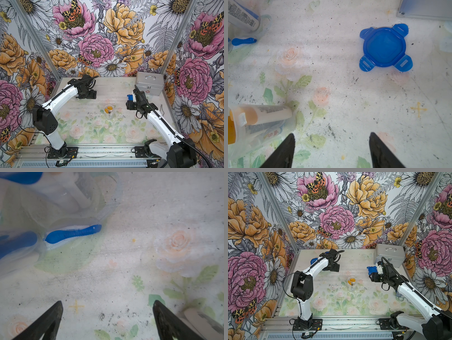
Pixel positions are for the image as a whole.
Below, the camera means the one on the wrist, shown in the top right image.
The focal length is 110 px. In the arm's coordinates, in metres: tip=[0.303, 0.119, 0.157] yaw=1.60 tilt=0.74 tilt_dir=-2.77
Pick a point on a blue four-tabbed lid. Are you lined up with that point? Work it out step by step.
Blue four-tabbed lid: at (385, 47)
Going straight down, the gripper lands at: (352, 117)
Error right in the image ≈ 0.078 m
Error up in the image ≈ 0.140 m
Image right, in the arm's axes = (cos(yaw), sin(yaw)) = (cos(1.60), sin(1.60)) = (-0.029, 1.000)
Image up, in the arm's axes = (-sin(yaw), cos(yaw)) = (-1.000, -0.029)
Move = error right * image right + error up * image up = 0.078 * (-0.029, 1.000) + 0.140 * (-1.000, -0.029) = (-0.142, 0.074) m
Target = tip + move = (0.303, 0.119) + (-0.142, 0.074) = (0.161, 0.193) m
Length of the move = sqrt((-0.142)^2 + 0.074^2) = 0.160 m
Lined up (within 0.02 m)? 0.160 >= 0.02, so no
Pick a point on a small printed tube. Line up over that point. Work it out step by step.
Small printed tube: at (270, 131)
Going straight down, the gripper lands at: (352, 117)
Error right in the image ≈ -0.152 m
Error up in the image ≈ -0.025 m
Image right, in the arm's axes = (cos(yaw), sin(yaw)) = (cos(1.60), sin(1.60)) = (-0.029, 1.000)
Image up, in the arm's axes = (-sin(yaw), cos(yaw)) = (-1.000, -0.029)
Move = error right * image right + error up * image up = -0.152 * (-0.029, 1.000) + (-0.025) * (-1.000, -0.029) = (0.029, -0.151) m
Target = tip + move = (0.303, 0.119) + (0.029, -0.151) = (0.332, -0.032) m
Length of the move = sqrt(0.029^2 + (-0.151)^2) = 0.154 m
Lined up before moving (within 0.02 m)? 0.154 >= 0.02, so no
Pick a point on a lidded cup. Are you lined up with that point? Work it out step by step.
Lidded cup: at (234, 10)
Going straight down, the gripper lands at: (352, 117)
Error right in the image ≈ -0.309 m
Error up in the image ≈ 0.264 m
Image right, in the arm's axes = (cos(yaw), sin(yaw)) = (cos(1.60), sin(1.60)) = (-0.029, 1.000)
Image up, in the arm's axes = (-sin(yaw), cos(yaw)) = (-1.000, -0.029)
Move = error right * image right + error up * image up = -0.309 * (-0.029, 1.000) + 0.264 * (-1.000, -0.029) = (-0.255, -0.317) m
Target = tip + move = (0.303, 0.119) + (-0.255, -0.317) = (0.048, -0.198) m
Length of the move = sqrt((-0.255)^2 + (-0.317)^2) = 0.407 m
Lined up (within 0.02 m)? 0.407 >= 0.02, so no
